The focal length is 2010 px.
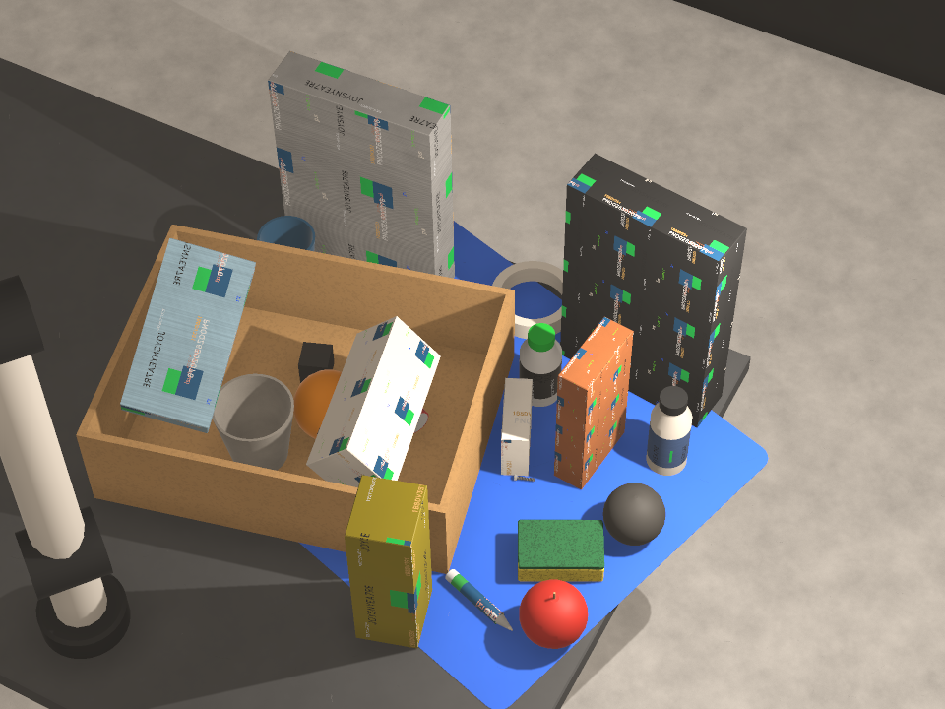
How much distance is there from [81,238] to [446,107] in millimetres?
538

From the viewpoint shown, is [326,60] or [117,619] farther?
[326,60]

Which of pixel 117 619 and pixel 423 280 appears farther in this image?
pixel 423 280

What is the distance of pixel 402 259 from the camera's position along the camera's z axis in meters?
2.31

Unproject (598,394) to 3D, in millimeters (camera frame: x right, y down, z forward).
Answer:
(130, 41, 2087)

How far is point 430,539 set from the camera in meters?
2.09

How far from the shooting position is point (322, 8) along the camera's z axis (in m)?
3.61

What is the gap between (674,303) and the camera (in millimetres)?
2108

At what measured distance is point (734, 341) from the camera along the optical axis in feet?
10.32

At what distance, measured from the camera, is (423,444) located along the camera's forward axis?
223.2 cm

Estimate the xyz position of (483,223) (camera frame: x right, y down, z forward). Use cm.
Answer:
(1.9, -21.6, 329.9)

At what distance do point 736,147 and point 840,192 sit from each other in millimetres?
193

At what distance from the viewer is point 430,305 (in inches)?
89.00

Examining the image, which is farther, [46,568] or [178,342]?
[178,342]

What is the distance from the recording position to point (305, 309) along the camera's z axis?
232.7 centimetres

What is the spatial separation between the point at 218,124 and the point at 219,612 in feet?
4.91

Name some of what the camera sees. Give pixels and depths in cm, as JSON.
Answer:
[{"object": "ball", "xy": [634, 514], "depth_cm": 210.5}]

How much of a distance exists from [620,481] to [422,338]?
0.29 metres
